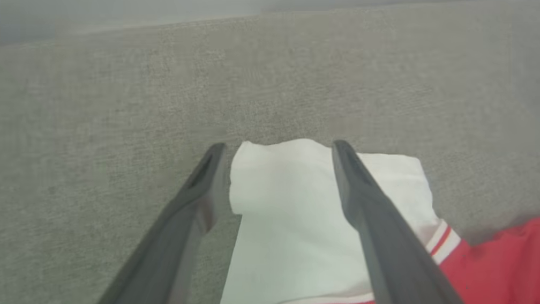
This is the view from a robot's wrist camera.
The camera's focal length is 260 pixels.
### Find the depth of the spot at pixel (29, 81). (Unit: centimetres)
About 19.3 cm.

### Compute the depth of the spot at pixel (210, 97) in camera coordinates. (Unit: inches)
About 8.0 in.

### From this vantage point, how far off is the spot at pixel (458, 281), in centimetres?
About 17.6 cm.

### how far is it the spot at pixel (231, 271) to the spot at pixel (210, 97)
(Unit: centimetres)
About 12.1 cm.

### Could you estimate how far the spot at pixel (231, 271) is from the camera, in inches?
About 6.7 in.

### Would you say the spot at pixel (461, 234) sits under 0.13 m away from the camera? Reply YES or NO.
NO.

